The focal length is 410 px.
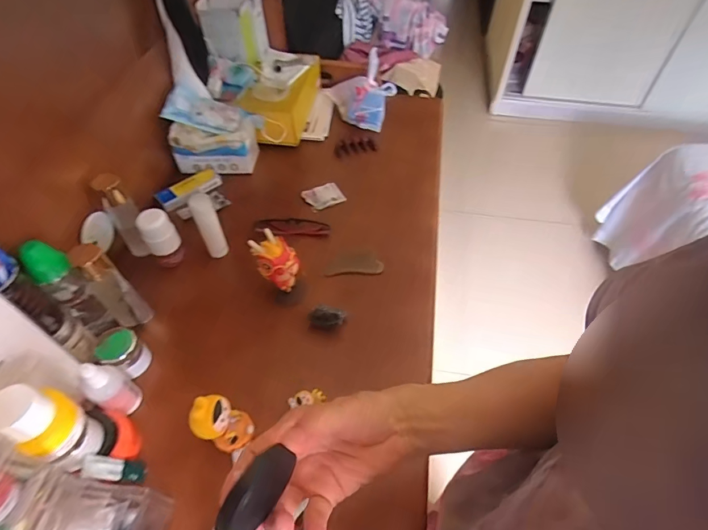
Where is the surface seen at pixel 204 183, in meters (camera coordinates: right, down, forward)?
(-0.315, -0.172, 0.866)

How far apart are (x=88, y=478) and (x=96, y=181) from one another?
423 millimetres

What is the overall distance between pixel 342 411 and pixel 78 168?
65.8cm

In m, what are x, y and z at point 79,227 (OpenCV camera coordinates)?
(-0.434, -0.060, 0.651)

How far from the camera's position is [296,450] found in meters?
0.246

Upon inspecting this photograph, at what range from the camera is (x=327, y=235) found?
79.0 cm

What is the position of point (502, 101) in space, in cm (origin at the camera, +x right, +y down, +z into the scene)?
(87.9, -97.4, 244.4)

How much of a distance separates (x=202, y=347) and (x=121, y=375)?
0.391ft

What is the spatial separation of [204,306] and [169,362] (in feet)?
0.331

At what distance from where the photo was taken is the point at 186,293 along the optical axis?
0.644 meters

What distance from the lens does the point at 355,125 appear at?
100.9 cm

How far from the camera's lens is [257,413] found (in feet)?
2.104

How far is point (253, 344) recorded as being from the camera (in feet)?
2.128

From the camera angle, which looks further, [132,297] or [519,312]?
[519,312]

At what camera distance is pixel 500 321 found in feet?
6.232

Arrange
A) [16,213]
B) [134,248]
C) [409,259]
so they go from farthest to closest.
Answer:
[409,259] > [134,248] > [16,213]

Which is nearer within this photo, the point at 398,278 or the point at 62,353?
the point at 62,353

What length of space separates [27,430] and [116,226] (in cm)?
38.8

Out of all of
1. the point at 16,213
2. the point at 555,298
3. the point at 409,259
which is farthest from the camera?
the point at 555,298

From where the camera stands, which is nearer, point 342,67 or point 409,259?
point 409,259

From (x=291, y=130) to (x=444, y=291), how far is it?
1178 millimetres

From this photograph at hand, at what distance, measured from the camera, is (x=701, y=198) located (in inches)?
48.61

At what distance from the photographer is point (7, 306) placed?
0.430 metres
